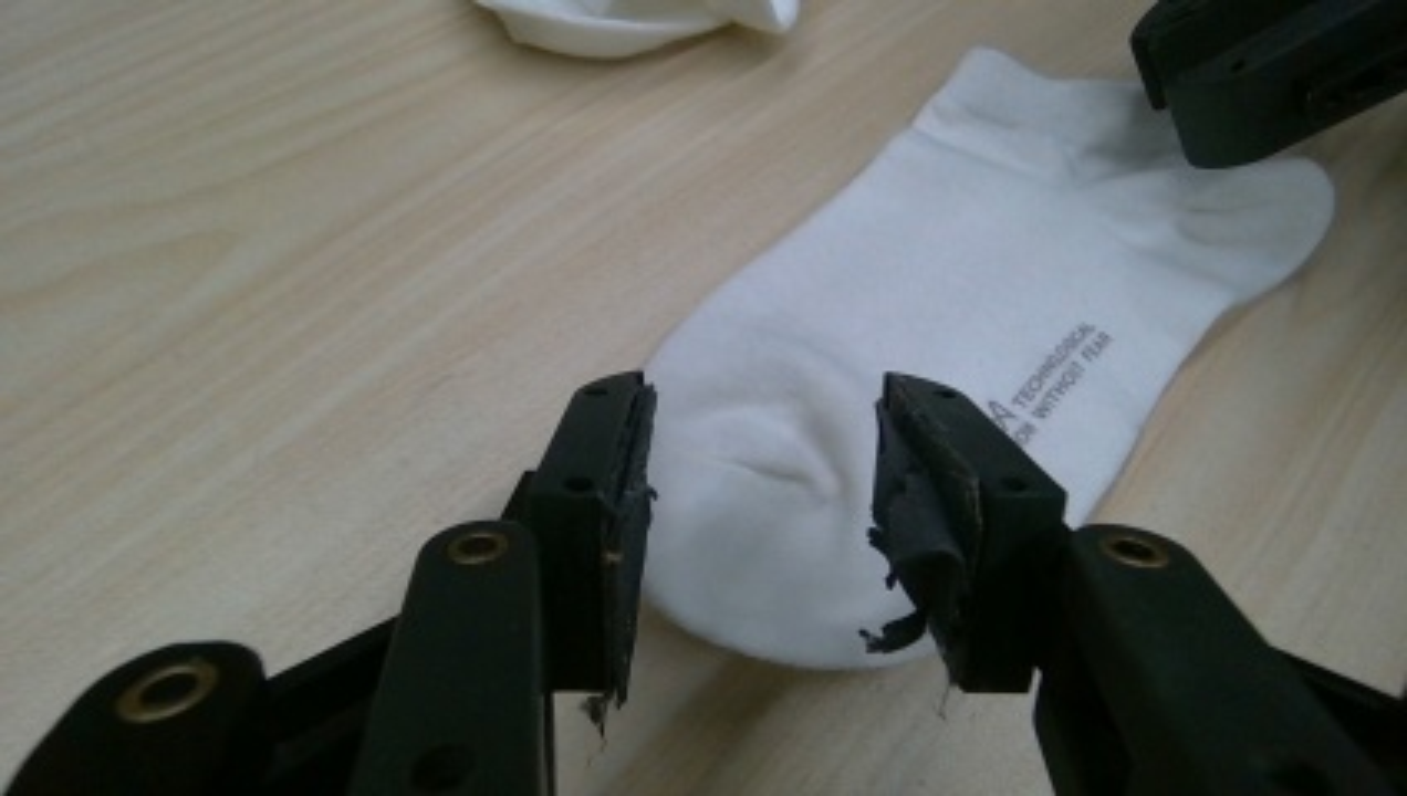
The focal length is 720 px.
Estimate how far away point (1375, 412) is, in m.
0.15
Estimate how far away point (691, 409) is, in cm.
13.3
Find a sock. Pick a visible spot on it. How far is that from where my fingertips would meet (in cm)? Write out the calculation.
Where the fingertips would meet: at (765, 446), depth ≈ 11.4 cm
Sock: at (1017, 270), depth ≈ 16.4 cm
Ahead = object depth − fingertip depth = 16.4 − 11.4 = 5.0 cm
Right of the fingertips ≈ 6.2 cm
Down from the fingertips ≈ -3.7 cm
Total distance = √(ahead² + right² + down²) = √(5.0² + 6.2² + (-3.7)²) = 8.8 cm
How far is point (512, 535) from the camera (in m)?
0.07
